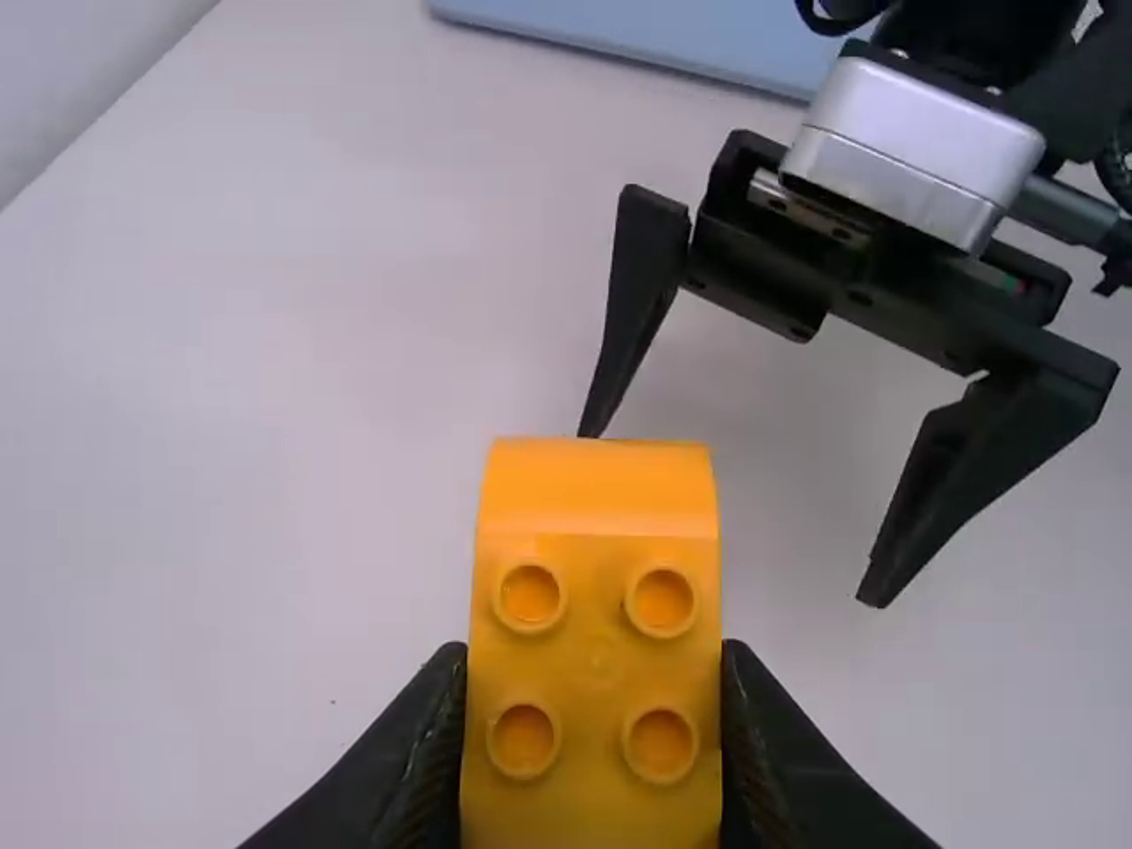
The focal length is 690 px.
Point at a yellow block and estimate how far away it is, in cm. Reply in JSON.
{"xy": [591, 733], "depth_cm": 8.5}
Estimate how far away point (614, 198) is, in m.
0.39
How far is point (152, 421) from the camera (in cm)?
32.8
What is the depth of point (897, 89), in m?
0.12
